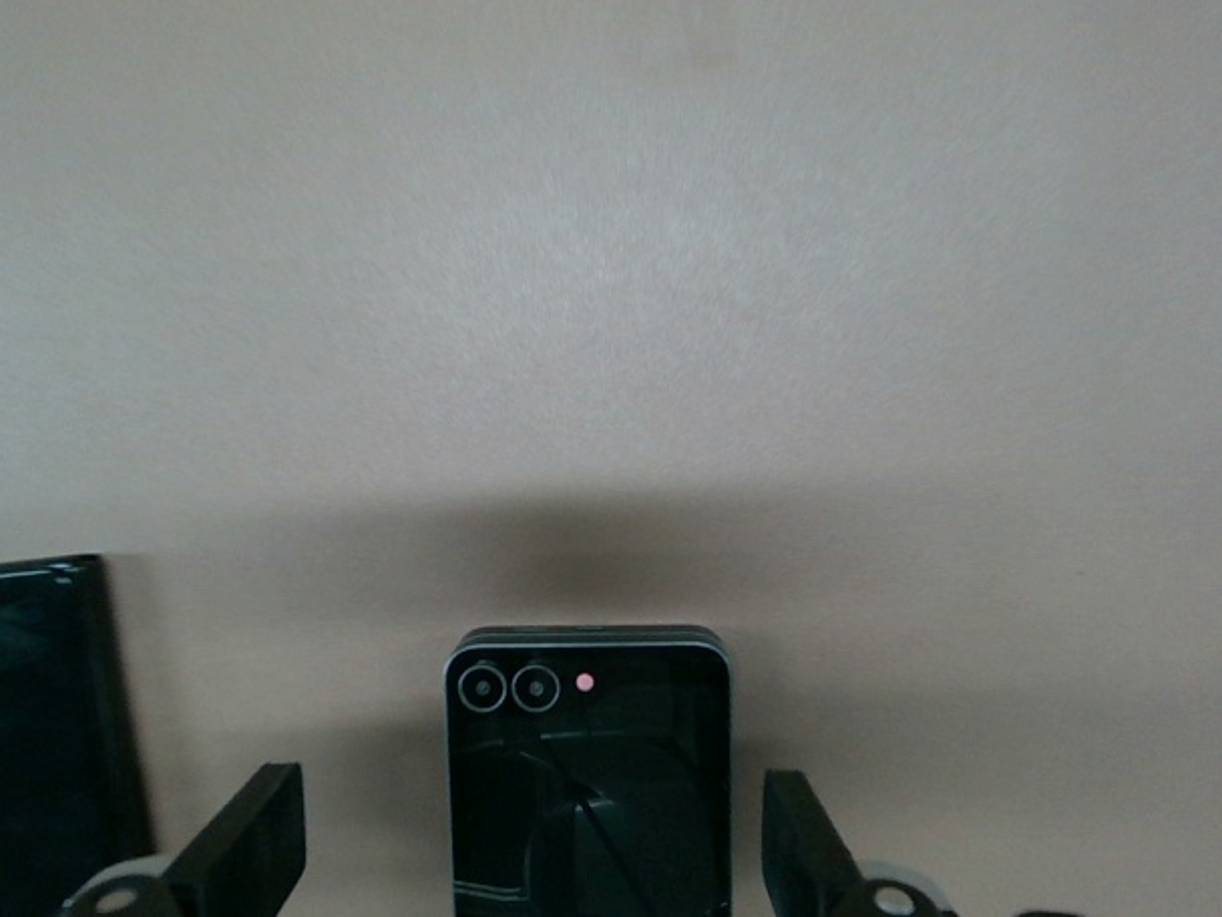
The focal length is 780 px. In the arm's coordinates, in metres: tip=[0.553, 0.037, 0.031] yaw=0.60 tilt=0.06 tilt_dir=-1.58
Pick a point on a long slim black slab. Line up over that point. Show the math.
Long slim black slab: at (27, 735)
Where the gripper would land: (542, 752)
Offset right in the image ≈ -0.133 m
Offset up in the image ≈ -0.001 m
Image right, in the arm's axes = (cos(yaw), sin(yaw)) = (cos(0.60), sin(0.60)) = (0.825, 0.565)
Image up, in the arm's axes = (-sin(yaw), cos(yaw)) = (-0.565, 0.825)
Move = offset right · image right + offset up · image up = -0.133 · (0.825, 0.565) + (-0.001) · (-0.565, 0.825) = (-0.109, -0.076) m
Target = tip + move = (0.553, 0.037) + (-0.109, -0.076) = (0.444, -0.039) m
Distance to move = √((-0.109)² + (-0.076)²) = 0.133 m
Lined up to begin with (within 0.02 m)? 0.133 ≥ 0.02, so no
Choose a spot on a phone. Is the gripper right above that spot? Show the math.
Phone: at (587, 789)
Where the gripper would land: (542, 752)
Offset right in the image ≈ 0.010 m
Offset up in the image ≈ -0.009 m
Image right, in the arm's axes = (cos(yaw), sin(yaw)) = (cos(0.60), sin(0.60)) = (0.825, 0.565)
Image up, in the arm's axes = (-sin(yaw), cos(yaw)) = (-0.565, 0.825)
Move = offset right · image right + offset up · image up = 0.010 · (0.825, 0.565) + (-0.009) · (-0.565, 0.825) = (0.013, -0.002) m
Target = tip + move = (0.553, 0.037) + (0.013, -0.002) = (0.566, 0.035) m
Distance to move = √(0.013² + (-0.002)²) = 0.013 m
Lined up (within 0.02 m)? 0.013 < 0.02, so yes
